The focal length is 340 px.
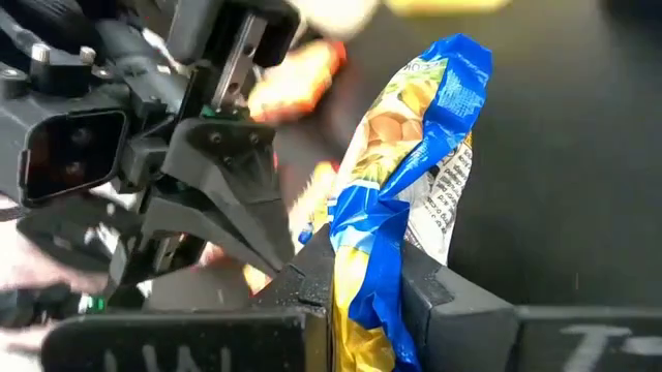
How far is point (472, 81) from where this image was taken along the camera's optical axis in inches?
3.80

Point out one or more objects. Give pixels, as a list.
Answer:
- held packet (415,196)

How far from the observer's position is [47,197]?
0.474 feet

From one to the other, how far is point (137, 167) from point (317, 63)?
1.074 ft

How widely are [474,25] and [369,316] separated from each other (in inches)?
12.00

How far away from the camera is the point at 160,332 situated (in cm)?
3.4

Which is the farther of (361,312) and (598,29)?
(598,29)

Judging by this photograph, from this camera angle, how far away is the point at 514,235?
18.0 centimetres

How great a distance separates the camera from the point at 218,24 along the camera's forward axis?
5.55 inches

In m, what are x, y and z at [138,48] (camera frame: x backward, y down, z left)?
(-0.200, -0.082, 0.115)

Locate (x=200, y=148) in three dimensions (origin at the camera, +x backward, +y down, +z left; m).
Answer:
(-0.155, -0.017, 0.060)

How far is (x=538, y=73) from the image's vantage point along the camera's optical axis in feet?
0.72

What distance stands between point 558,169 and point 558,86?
0.06 meters

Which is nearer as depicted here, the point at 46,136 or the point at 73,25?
the point at 46,136

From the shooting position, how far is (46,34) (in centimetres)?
16.2

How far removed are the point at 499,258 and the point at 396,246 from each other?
0.13m

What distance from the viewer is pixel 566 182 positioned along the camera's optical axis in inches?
6.86

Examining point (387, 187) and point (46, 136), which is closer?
point (387, 187)
